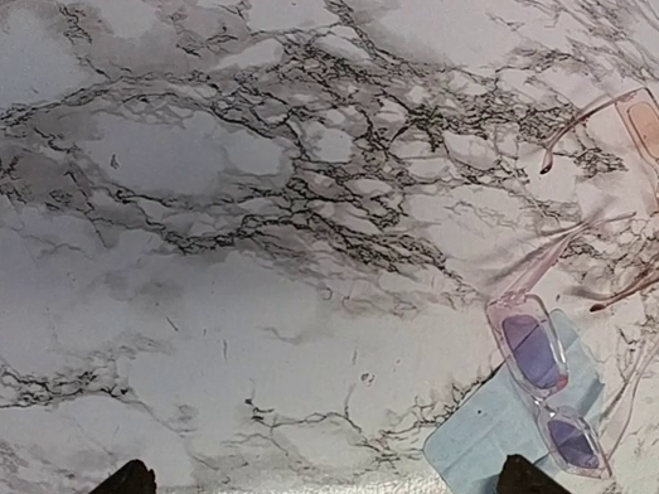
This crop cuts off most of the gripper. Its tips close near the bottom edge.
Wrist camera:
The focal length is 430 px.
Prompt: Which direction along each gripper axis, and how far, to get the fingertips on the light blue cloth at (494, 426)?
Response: 107 mm to the right / 104 mm down / 113 mm forward.

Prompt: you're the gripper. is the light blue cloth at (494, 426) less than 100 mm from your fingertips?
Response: No.

